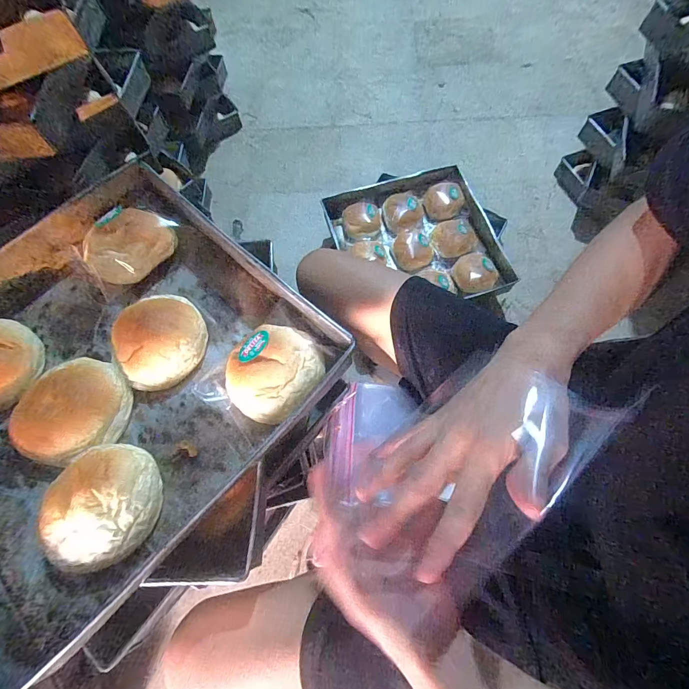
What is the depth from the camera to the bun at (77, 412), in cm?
38.8
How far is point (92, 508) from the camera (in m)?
0.33
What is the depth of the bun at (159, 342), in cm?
41.3
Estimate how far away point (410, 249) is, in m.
0.95
